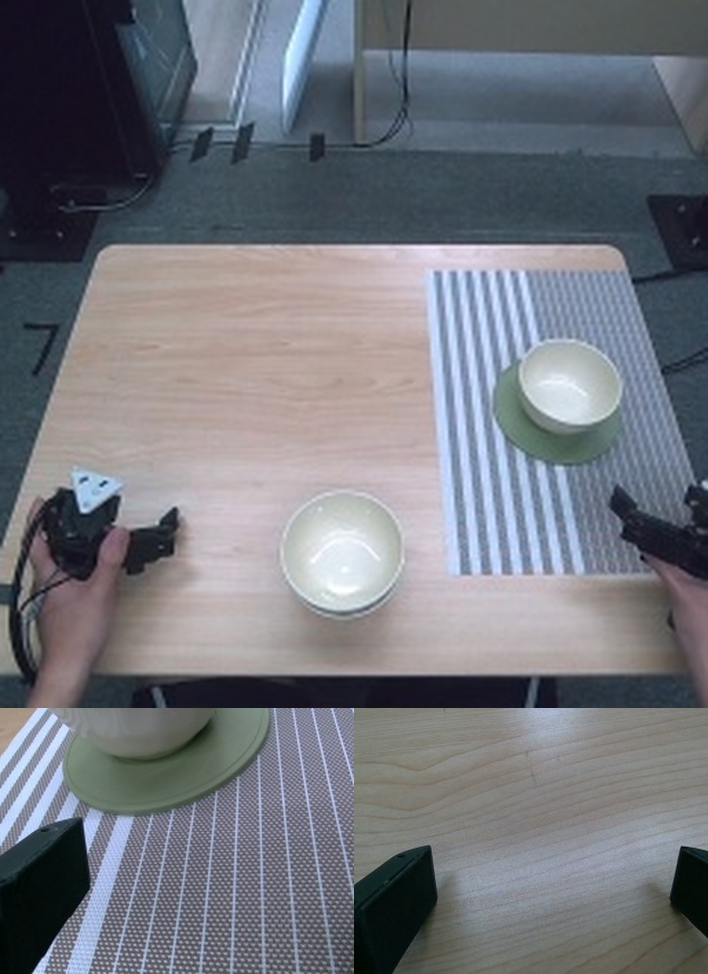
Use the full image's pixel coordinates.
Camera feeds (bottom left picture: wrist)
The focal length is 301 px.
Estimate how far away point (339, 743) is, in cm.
18.5
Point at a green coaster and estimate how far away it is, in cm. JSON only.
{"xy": [193, 774], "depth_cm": 18.9}
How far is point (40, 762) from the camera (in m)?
0.245
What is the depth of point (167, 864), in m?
0.157
